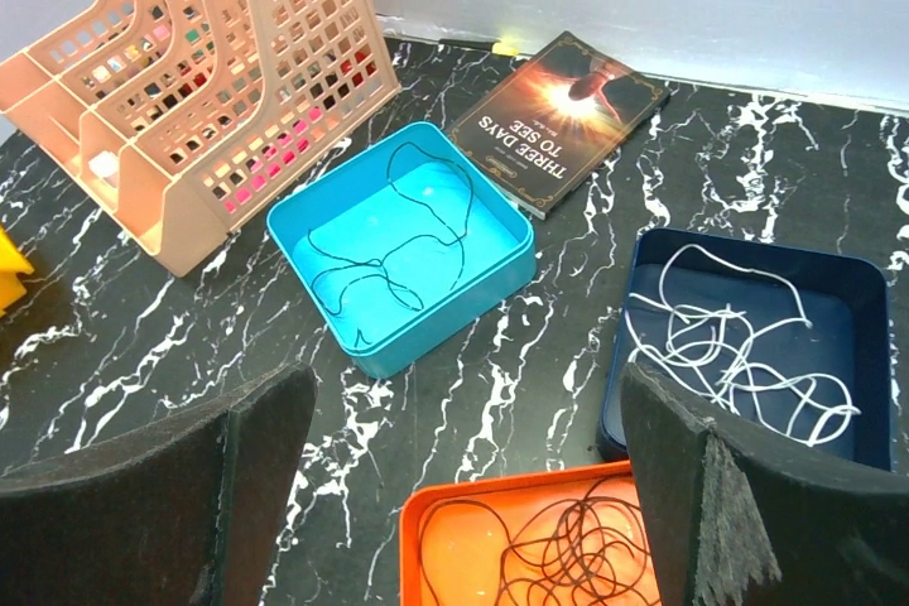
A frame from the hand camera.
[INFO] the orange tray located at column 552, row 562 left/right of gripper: right
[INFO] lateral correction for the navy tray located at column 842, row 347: right
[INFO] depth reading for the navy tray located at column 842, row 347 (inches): 17
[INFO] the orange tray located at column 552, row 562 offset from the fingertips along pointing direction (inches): 1
